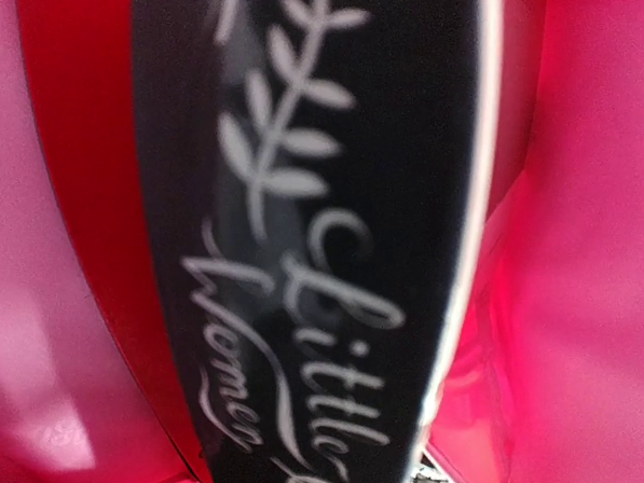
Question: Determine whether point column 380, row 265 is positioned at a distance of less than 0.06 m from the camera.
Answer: yes

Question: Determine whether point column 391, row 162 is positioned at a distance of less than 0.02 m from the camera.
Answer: no

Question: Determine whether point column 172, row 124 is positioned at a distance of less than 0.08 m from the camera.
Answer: yes

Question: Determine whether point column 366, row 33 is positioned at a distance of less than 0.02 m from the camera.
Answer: no

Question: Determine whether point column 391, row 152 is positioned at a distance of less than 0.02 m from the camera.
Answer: no

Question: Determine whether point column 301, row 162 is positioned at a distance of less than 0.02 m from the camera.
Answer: no

